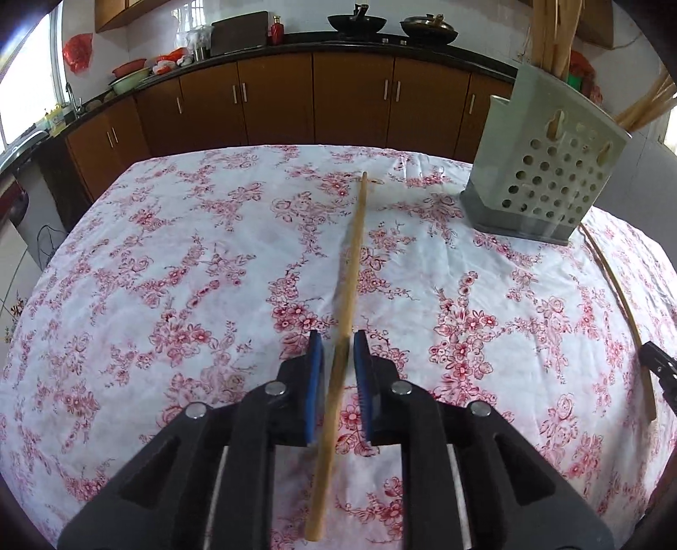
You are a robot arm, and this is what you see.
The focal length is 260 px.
In this picture, how far from the camera is the long wooden chopstick located at (353, 254)?
I'd say 17.0 centimetres.
Determine the distance from the floral tablecloth located at (169, 274) to the long wooden chopstick located at (353, 254).
Looks like 13.0 centimetres.
Give me the range from the camera to the floral tablecloth located at (169, 274).
That's 15.7 centimetres.
hey which is further back, pixel (525, 293) or pixel (408, 196)
Pixel (408, 196), it's more distant.
Say the depth of the grey perforated utensil holder located at (546, 177).
14.2 centimetres, roughly.
